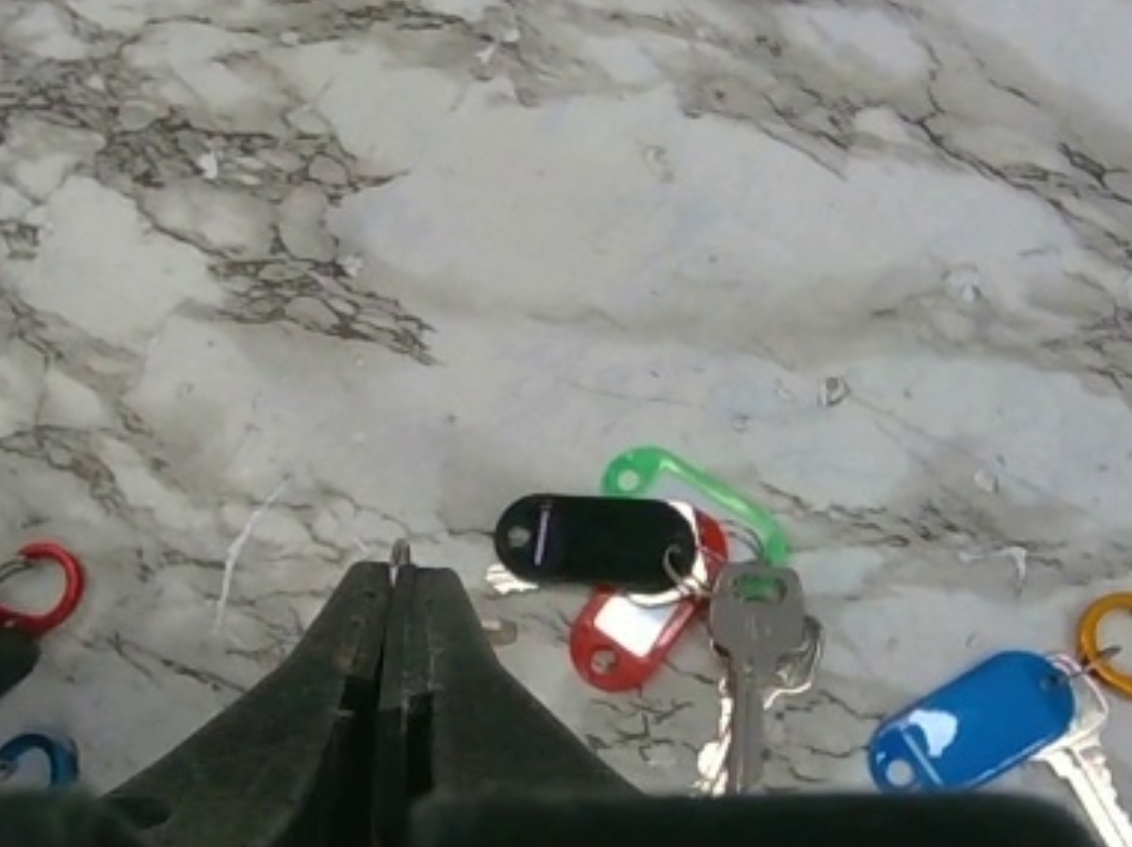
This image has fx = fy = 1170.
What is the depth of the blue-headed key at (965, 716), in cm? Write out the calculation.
Physical size ≈ 2.2 cm
Opposite edges: (947, 684), (998, 775)
Size in pixels = sqrt((998 - 947)^2 + (775 - 684)^2) = 104 px
Distance from the camera = focal length * physical size / size in pixels = 1170 * 2.2 / 104 = 24.8 cm
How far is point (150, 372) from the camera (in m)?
0.320
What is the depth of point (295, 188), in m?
0.332
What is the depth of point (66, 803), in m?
0.035
